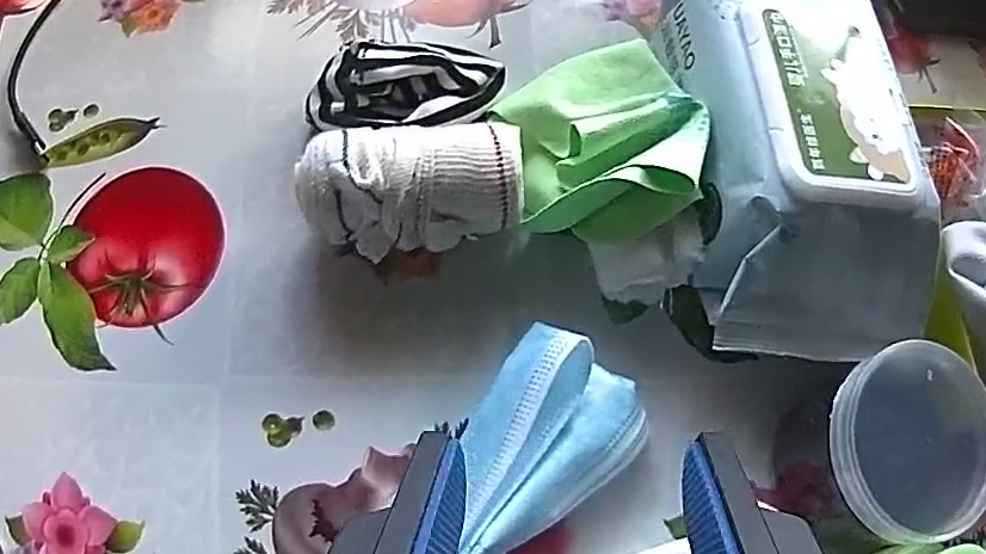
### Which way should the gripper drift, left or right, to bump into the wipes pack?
right

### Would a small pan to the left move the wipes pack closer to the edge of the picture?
yes

